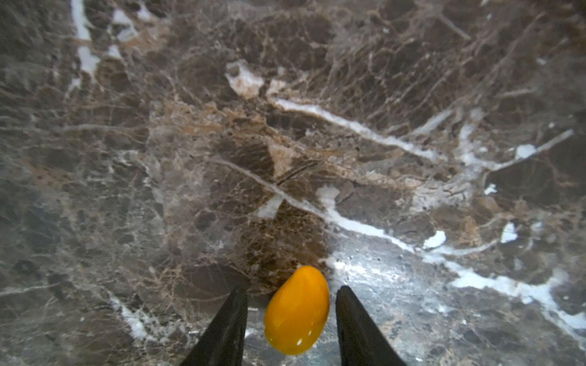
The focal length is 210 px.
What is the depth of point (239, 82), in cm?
9.2
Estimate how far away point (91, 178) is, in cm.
9.7
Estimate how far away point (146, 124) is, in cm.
9.4
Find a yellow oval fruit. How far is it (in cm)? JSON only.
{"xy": [298, 309], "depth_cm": 8.8}
